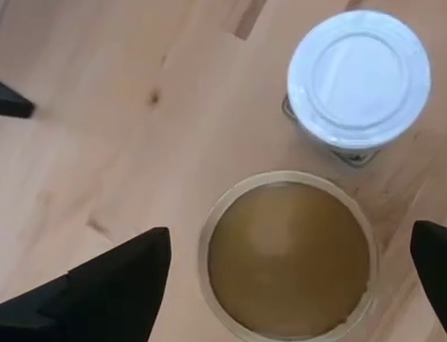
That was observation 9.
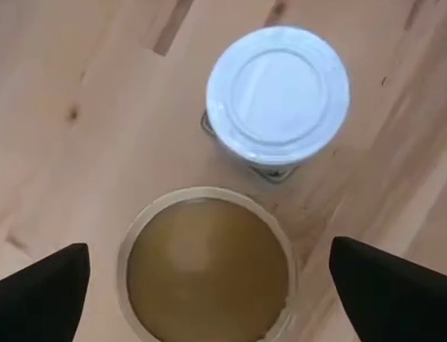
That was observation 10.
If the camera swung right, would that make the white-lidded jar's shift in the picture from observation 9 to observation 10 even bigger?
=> yes
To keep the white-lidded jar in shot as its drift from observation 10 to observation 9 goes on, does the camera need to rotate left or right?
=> right
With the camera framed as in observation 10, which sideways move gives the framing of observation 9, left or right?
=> left
